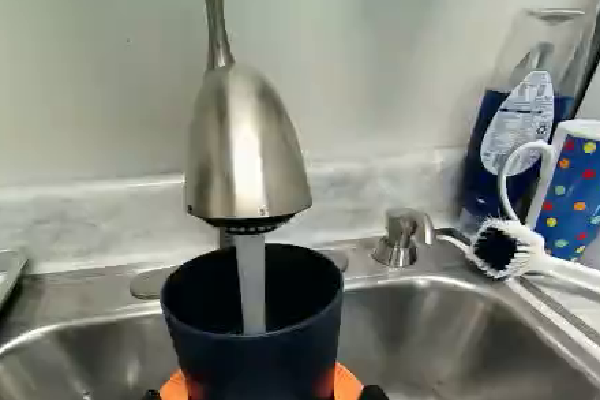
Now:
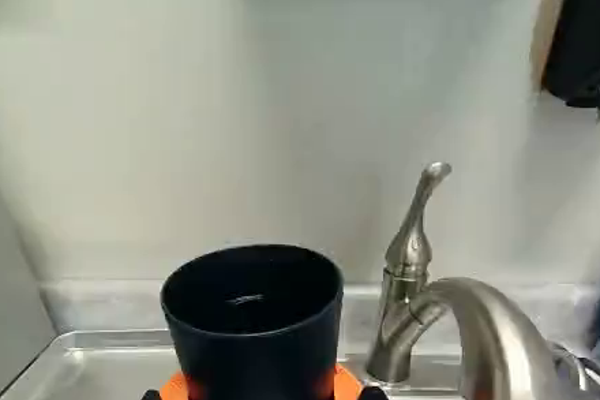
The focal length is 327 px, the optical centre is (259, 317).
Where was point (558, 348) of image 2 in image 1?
[413, 213]
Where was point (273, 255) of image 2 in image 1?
moved
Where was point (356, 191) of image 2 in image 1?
[167, 38]
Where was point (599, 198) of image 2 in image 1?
[449, 36]
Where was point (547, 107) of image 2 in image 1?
out of view
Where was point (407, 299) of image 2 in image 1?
hidden
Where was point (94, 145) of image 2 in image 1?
out of view
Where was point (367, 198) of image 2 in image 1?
[184, 48]
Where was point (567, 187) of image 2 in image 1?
[414, 22]
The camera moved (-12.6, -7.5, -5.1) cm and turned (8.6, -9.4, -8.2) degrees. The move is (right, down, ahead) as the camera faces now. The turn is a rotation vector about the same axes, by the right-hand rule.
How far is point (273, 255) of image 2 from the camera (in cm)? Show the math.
Match in image 1: it moved, so can't triangulate
Estimated depth ≈ 14.7 cm
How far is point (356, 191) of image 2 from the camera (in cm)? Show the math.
Match in image 1: (167, 38)
Lens distortion: small
With the camera's turn undone = (167, 38) rotated by (-8.6, 9.4, 8.2) degrees = (261, 113)
Shift in x = 261 − 356 = -95 px
Pixels from centre = 261 − 259 = 2 px
Depth = (focal length × move right − pixels from centre × move ahead) ÷ shift = (327 × (-12.6) − 2 × (-5.1)) ÷ (-95) = (-4120.2 − (-10.2)) ÷ (-95) = -4110 ÷ (-95) = 43.3 cm
